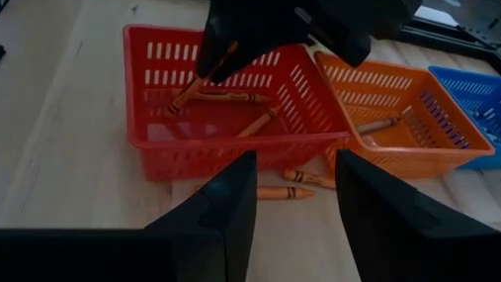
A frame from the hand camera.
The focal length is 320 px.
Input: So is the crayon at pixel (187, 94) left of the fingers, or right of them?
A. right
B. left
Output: B
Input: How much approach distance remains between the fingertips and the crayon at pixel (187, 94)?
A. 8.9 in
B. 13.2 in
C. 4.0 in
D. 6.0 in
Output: D
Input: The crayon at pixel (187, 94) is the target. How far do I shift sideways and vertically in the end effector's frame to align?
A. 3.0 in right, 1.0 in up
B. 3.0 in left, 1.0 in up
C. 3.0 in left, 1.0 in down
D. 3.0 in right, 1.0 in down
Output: C
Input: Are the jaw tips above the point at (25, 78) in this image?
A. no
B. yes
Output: A
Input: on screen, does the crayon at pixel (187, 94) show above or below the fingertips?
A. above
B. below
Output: A
